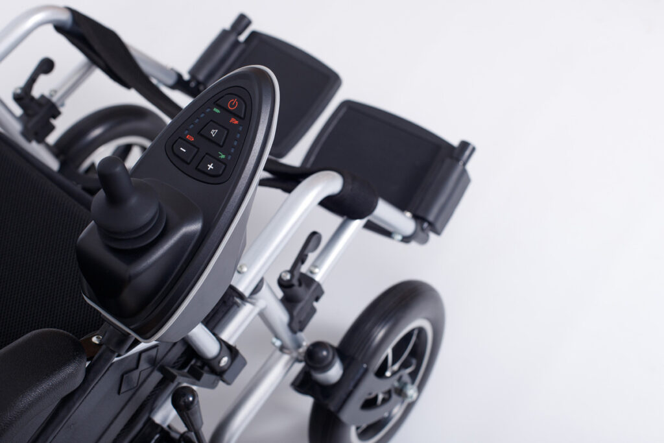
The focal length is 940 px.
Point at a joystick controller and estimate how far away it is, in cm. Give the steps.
Position in the image: (180, 212)
Opposite edges: (116, 325), (259, 66)
Size in pixels = sqrt((259 - 116)^2 + (325 - 66)^2) = 296 px
Physical size ≈ 19.9 cm
Distance from the camera = focal length * physical size / size in pixels = 940 * 19.9 / 296 = 63.2 cm
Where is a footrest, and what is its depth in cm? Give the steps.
Position in the image: (395, 161)
Opposite edges: (325, 125), (463, 194)
Size in pixels = sqrt((463 - 325)^2 + (194 - 125)^2) = 154 px
Physical size ≈ 17.2 cm
Distance from the camera = focal length * physical size / size in pixels = 940 * 17.2 / 154 = 105.0 cm
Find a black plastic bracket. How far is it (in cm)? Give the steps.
Position in the image: (352, 391)
Opposite edges: (291, 384), (403, 399)
Size in pixels = sqrt((403 - 291)^2 + (399 - 384)^2) = 113 px
Physical size ≈ 10.9 cm
Distance from the camera = focal length * physical size / size in pixels = 940 * 10.9 / 113 = 90.7 cm
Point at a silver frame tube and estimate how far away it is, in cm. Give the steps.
Position in the image: (283, 226)
Opposite edges: (236, 286), (330, 170)
Size in pixels = sqrt((330 - 236)^2 + (286 - 170)^2) = 149 px
Physical size ≈ 12.3 cm
Distance from the camera = focal length * physical size / size in pixels = 940 * 12.3 / 149 = 77.6 cm
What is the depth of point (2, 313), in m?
0.782
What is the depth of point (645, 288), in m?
1.144
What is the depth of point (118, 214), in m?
0.596
